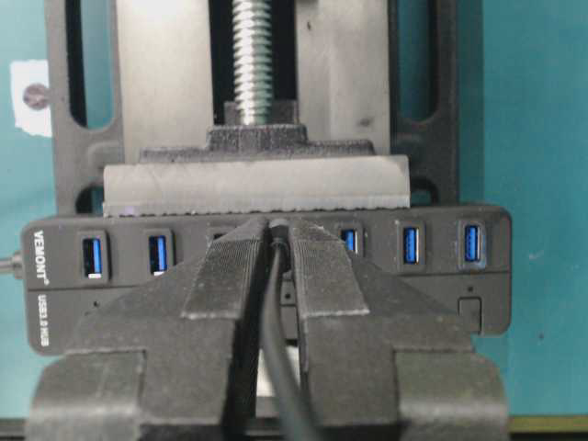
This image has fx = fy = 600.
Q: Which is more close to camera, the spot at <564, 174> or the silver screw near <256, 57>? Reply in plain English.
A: I'd say the silver screw near <256, 57>.
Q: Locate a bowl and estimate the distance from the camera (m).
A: I don't see the bowl anywhere in the frame.
